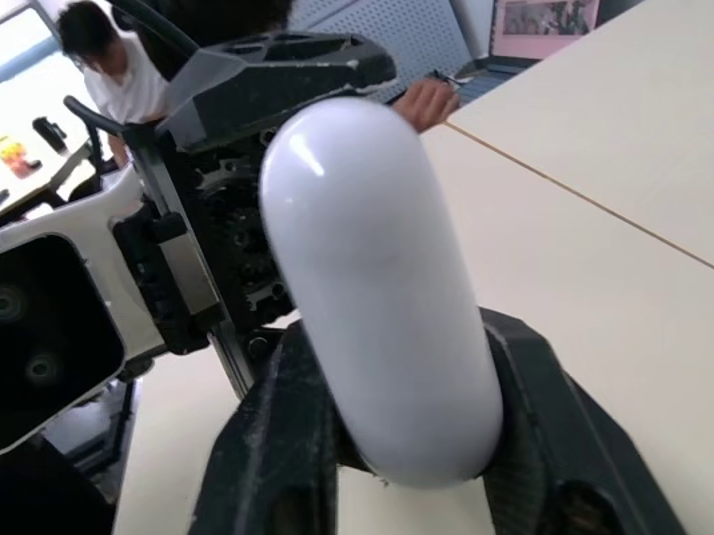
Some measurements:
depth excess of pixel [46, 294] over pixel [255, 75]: 4 cm
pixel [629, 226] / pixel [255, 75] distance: 32 cm
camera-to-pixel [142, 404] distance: 45 cm
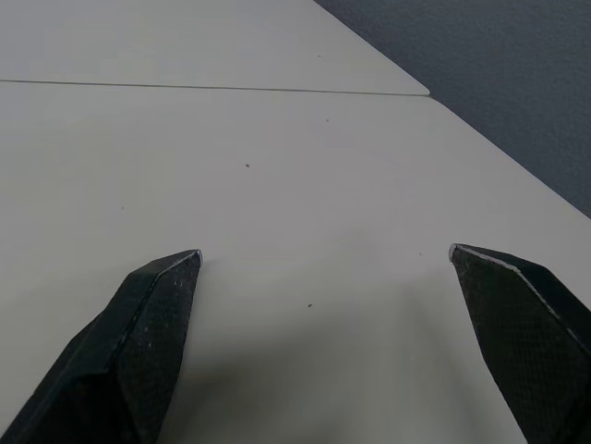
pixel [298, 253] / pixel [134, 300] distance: 7 cm
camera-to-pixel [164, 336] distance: 7 cm
